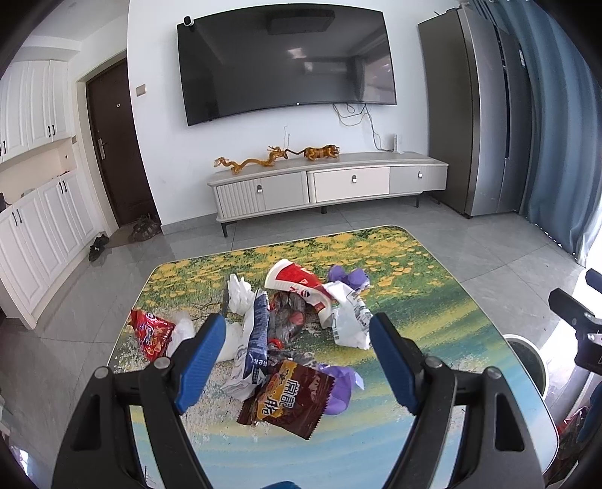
estimated depth of the point at <170, 367> (meters) ... 0.07
estimated depth of the brown snack packet seen at <288, 399> (meters) ... 0.15
the point at <210, 416> z distance from camera (meters) ... 0.20
depth reading for the point at <283, 113> (meters) ... 1.41
line length the point at <283, 113> to the brown snack packet seen at <288, 399> (meters) ... 1.68
